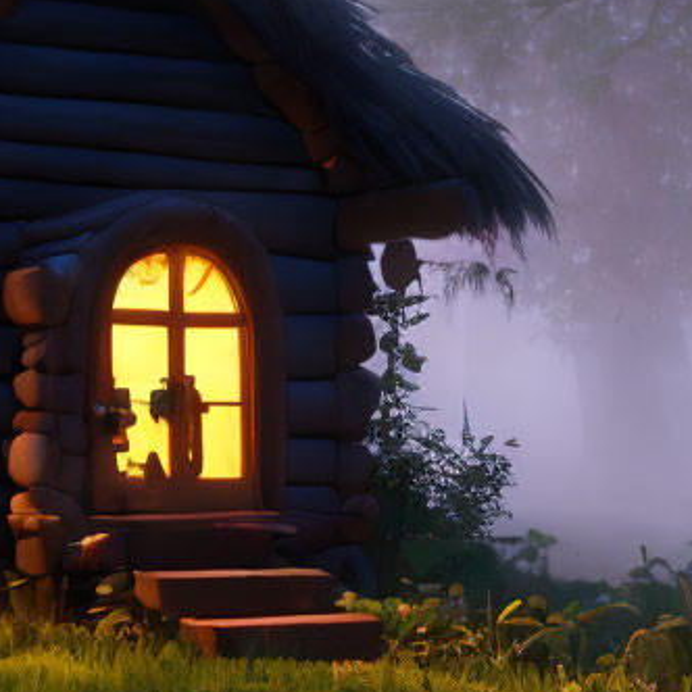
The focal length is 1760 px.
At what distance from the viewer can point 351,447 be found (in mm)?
11389

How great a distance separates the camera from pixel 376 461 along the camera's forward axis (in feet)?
38.6

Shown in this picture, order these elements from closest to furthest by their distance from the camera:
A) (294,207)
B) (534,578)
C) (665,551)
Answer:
(294,207)
(534,578)
(665,551)

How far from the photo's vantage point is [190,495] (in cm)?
1055

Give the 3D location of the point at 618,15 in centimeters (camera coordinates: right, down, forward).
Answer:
(419, -511, 2760)

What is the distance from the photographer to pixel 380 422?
12.7 m

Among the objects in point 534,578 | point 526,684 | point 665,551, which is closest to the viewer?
point 526,684

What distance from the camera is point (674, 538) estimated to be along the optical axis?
28397 mm

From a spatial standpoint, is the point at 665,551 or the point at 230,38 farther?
the point at 665,551

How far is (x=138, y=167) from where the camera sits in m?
10.6

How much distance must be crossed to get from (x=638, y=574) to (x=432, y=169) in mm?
2902

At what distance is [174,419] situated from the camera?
34.8 ft

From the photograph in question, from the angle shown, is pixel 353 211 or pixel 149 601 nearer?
pixel 149 601

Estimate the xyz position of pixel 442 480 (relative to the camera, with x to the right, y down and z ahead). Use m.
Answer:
(0.69, 0.96, 12.75)

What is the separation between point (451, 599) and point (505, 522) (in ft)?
71.9

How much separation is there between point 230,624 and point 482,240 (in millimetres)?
3747

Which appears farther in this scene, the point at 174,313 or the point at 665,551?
the point at 665,551

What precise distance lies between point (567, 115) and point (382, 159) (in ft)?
67.1

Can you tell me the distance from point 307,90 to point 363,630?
374 centimetres

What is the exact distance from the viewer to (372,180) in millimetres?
11331

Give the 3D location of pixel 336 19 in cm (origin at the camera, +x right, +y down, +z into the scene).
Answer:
(-6, -196, 1060)

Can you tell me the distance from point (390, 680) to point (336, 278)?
168 inches

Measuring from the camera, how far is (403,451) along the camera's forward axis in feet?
41.9
